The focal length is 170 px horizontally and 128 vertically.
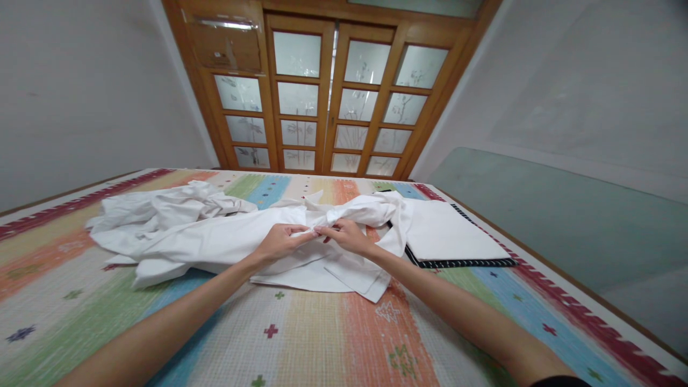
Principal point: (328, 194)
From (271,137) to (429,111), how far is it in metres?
1.804

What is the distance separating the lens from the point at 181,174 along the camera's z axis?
761mm

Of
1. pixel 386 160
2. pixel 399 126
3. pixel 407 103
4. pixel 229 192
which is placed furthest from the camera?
pixel 386 160

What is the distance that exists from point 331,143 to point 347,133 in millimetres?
242

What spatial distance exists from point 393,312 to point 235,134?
7.795 feet

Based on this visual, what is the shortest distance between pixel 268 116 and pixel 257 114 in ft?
0.455

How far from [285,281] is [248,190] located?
48.2 centimetres

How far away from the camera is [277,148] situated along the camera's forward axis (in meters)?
2.121

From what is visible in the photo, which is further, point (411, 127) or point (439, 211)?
point (411, 127)

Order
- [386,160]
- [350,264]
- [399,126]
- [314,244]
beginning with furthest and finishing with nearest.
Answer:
1. [386,160]
2. [399,126]
3. [314,244]
4. [350,264]

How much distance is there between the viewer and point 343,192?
723 mm

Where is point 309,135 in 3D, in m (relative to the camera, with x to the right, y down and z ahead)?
(-0.235, -0.942, 2.025)

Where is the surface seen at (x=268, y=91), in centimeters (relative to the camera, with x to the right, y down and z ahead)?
(-59.5, -133.6, 162.7)

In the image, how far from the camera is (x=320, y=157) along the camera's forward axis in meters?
2.220

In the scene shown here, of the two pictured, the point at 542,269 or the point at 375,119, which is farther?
the point at 375,119

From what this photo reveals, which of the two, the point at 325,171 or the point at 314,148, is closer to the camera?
the point at 314,148

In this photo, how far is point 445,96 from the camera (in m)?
1.697

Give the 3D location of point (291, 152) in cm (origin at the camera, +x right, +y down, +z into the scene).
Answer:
(-50.1, -72.8, 218.8)

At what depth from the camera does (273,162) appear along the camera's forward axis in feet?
7.530

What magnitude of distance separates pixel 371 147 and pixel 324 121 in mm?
701

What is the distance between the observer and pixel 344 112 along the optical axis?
1855 mm

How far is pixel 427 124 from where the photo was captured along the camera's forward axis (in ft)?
6.249

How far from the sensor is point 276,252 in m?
0.287
